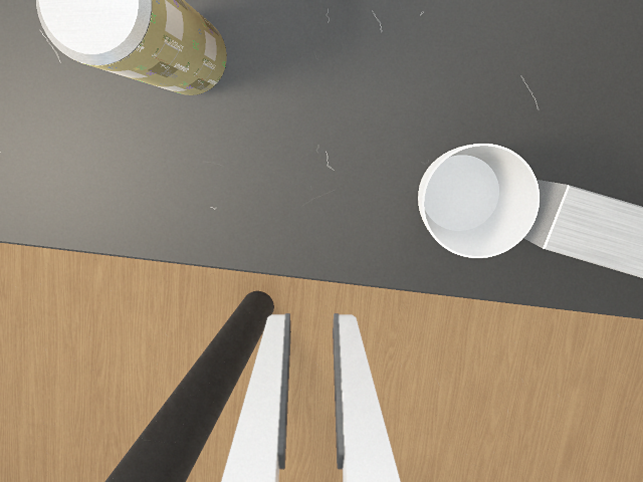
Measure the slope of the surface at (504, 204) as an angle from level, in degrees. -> Around 79°
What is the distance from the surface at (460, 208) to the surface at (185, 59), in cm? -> Around 20.3 centimeters
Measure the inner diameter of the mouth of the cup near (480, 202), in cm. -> Around 6.5 centimeters
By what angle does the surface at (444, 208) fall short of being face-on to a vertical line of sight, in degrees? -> Around 0°
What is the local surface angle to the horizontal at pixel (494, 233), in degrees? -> Around 83°
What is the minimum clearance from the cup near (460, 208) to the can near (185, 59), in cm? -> Around 15.2 centimeters
